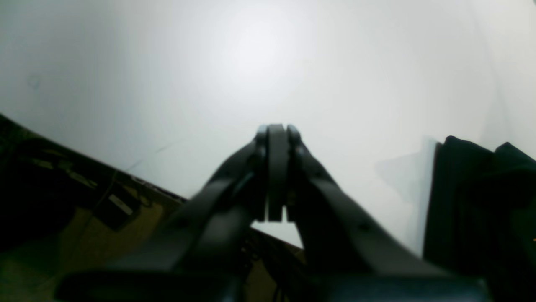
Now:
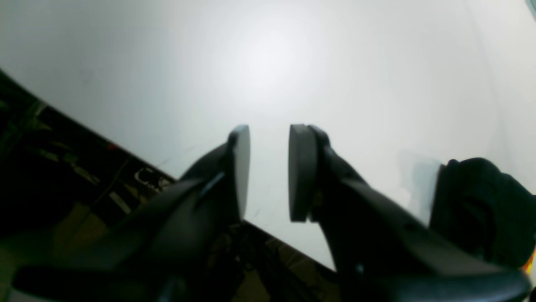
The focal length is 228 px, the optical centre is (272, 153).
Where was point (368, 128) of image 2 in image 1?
[356, 109]
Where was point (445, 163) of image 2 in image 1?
[442, 141]
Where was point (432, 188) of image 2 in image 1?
[430, 167]
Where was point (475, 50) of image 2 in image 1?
[470, 15]
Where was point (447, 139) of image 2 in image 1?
[443, 113]
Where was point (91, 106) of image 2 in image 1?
[47, 112]
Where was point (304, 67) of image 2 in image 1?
[281, 48]
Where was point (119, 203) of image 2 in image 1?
[119, 205]
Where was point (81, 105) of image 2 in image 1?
[36, 112]
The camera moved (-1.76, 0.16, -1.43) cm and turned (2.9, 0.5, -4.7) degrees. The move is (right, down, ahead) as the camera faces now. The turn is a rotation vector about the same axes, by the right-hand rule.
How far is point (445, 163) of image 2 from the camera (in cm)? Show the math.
In image 1: (442, 141)
Lens distortion: small
Without the rotation = (442, 141) rotated by (-2.9, -0.5, 4.7) degrees = (439, 166)
Parallax in x = 439 - 445 = -6 px, too small to triangulate
Depth ≈ 28.7 cm
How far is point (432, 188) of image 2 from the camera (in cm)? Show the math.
In image 1: (430, 167)
Lens distortion: small
Without the rotation = (430, 167) rotated by (-2.9, -0.5, 4.7) degrees = (426, 191)
Parallax in x = 426 - 432 = -6 px, too small to triangulate
Depth ≈ 27.6 cm
